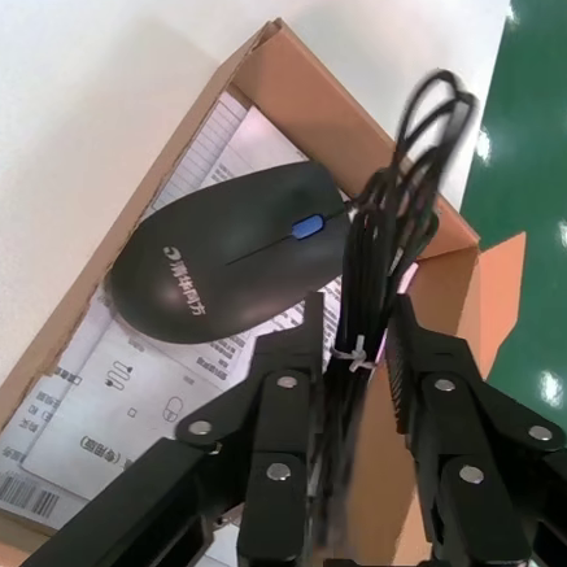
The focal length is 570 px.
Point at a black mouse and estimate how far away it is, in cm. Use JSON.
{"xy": [219, 252], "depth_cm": 22.1}
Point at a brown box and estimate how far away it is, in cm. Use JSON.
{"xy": [292, 83], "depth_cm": 27.1}
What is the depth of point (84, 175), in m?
0.241
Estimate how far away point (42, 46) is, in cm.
23.9
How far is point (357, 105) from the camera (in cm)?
27.5
